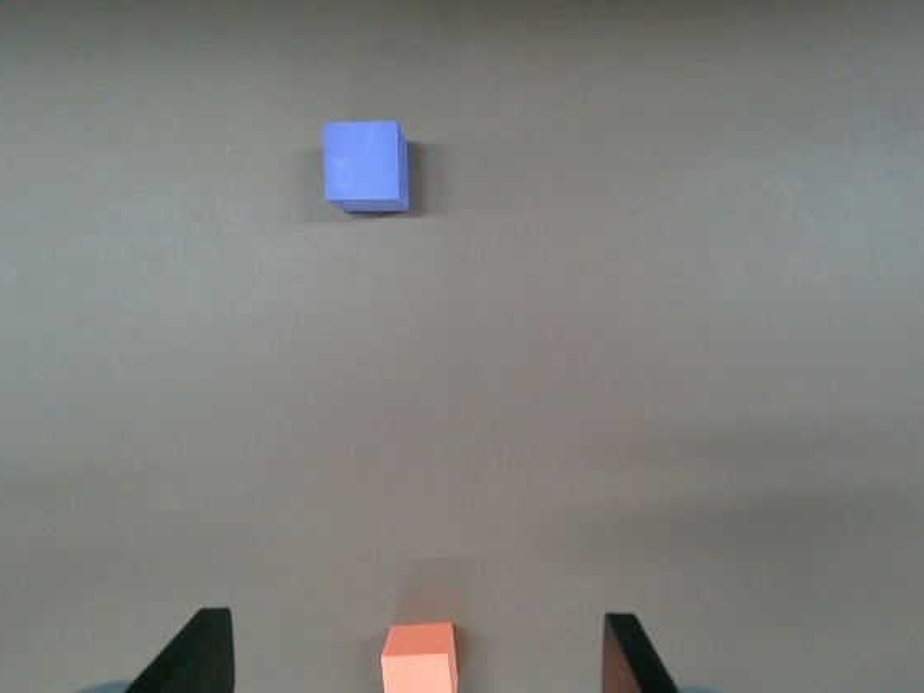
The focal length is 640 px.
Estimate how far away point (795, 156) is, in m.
0.548
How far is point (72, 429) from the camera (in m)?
0.598
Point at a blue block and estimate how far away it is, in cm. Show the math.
Location: (365, 154)
Edge pixels: (366, 121), (366, 211)
Apparent span = 211 - 121 = 90 px
Real span ~ 6.9 cm
Depth = focal length * real span / apparent span = 640 * 6.9 / 90 = 49.1 cm
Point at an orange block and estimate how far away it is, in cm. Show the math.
Location: (419, 662)
Edge pixels: (383, 674), (457, 670)
Apparent span = sqrt((457 - 383)**2 + (674 - 670)**2) = 74 px
Real span ~ 6.6 cm
Depth = focal length * real span / apparent span = 640 * 6.6 / 74 = 57.1 cm
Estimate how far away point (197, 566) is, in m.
0.614
